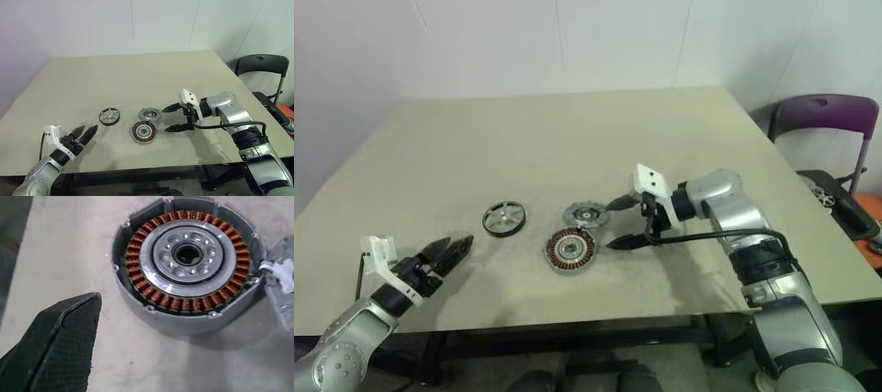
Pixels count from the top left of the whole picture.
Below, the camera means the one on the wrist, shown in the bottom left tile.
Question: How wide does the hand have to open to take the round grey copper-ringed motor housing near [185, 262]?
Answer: roughly 9.3 cm

